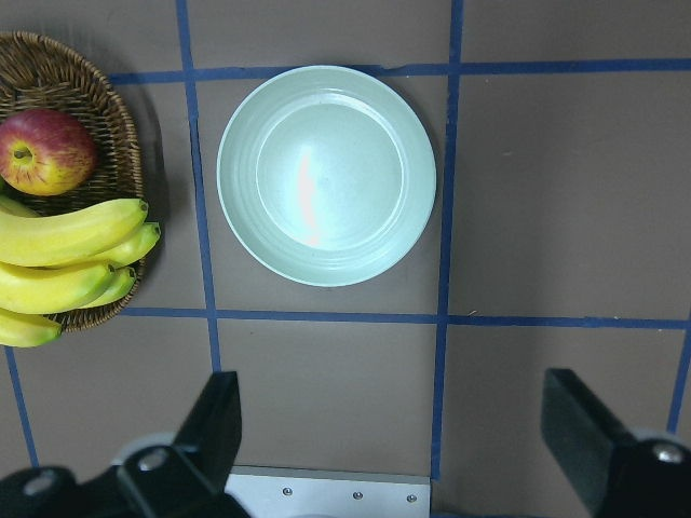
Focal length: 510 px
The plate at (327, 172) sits 33.4 cm from the gripper's fingertips.
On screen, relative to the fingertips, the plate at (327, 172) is higher.
